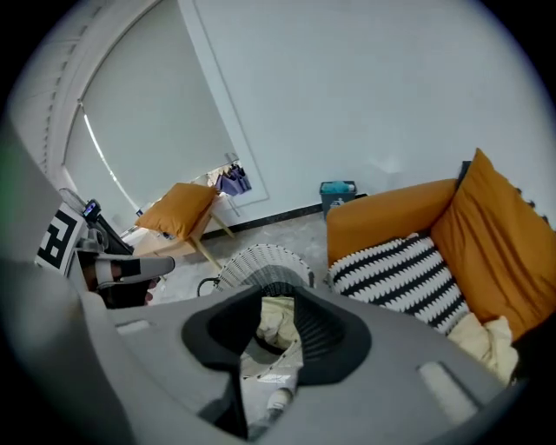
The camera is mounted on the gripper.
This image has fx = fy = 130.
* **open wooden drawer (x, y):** not found
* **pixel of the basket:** (x=260, y=266)
